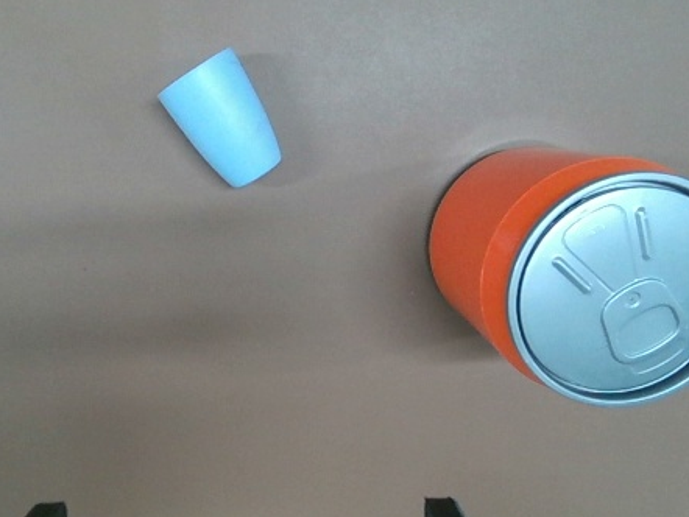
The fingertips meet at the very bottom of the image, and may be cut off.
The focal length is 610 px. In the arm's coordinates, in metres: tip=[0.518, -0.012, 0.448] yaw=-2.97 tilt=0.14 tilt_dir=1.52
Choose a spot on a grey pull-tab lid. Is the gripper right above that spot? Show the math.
Grey pull-tab lid: at (632, 282)
Spot straight below the gripper: (286, 236)
Gap right in the image ≈ 0.237 m
Gap up in the image ≈ -0.001 m
Image right, in the arm's axes = (cos(yaw), sin(yaw)) = (cos(-2.97), sin(-2.97)) = (-0.985, -0.171)
Image up, in the arm's axes = (-sin(yaw), cos(yaw)) = (0.171, -0.985)
Move = gap right × image right + gap up × image up = 0.237 × (-0.985, -0.171) + (-0.001) × (0.171, -0.985) = (-0.234, -0.040) m
Goal = tip + move = (0.518, -0.012) + (-0.234, -0.040) = (0.284, -0.052) m
Distance to move = √((-0.234)² + (-0.040)²) = 0.237 m
Lined up (within 0.02 m)? 0.237 ≥ 0.02, so no
